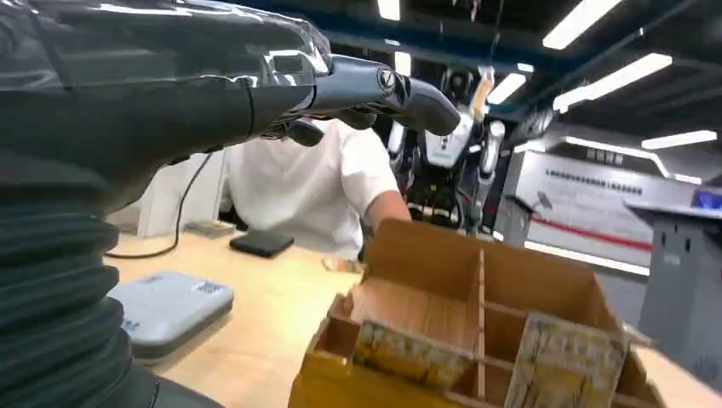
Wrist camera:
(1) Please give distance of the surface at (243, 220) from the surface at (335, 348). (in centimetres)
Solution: 70.5 cm.
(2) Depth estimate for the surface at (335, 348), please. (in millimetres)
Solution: 217 mm.
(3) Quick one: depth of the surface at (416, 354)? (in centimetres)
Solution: 17.4 cm.
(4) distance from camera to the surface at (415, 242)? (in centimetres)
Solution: 31.9 cm.
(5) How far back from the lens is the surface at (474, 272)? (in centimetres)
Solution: 31.0 cm.
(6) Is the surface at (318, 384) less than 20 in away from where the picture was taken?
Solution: Yes.
